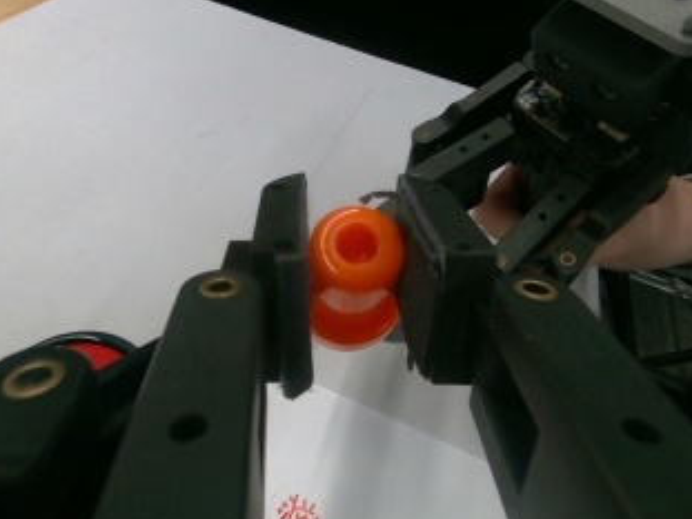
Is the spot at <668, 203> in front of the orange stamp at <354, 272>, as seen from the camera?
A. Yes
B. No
B
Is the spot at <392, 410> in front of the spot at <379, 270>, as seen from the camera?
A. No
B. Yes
A
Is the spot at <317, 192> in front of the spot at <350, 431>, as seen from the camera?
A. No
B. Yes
A
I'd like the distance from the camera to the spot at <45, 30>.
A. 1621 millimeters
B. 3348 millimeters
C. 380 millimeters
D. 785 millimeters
C
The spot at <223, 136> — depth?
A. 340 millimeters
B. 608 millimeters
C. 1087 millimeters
A
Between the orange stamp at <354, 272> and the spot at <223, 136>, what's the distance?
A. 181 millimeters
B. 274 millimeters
B
